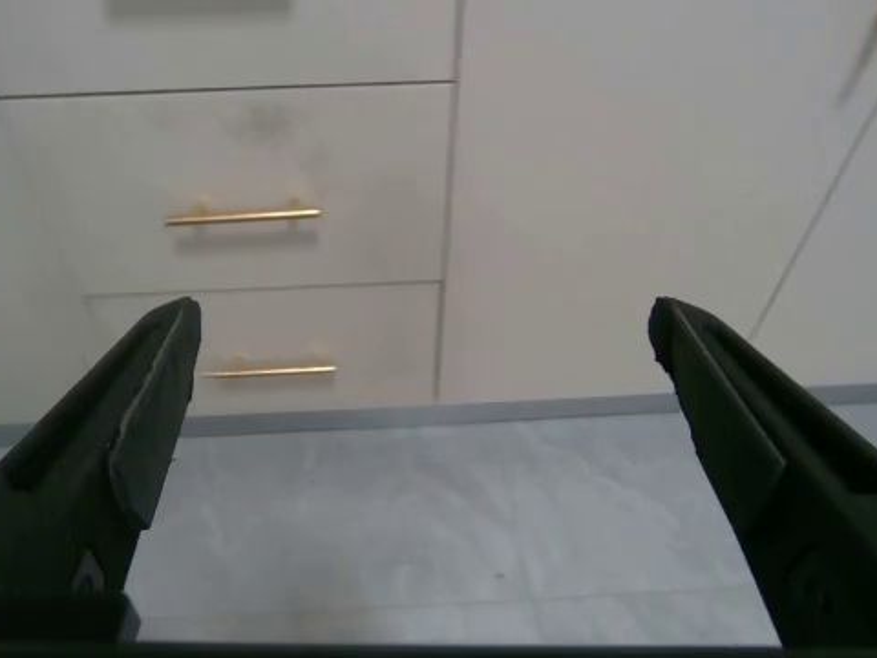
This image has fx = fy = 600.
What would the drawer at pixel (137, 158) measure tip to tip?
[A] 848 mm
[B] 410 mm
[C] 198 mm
B
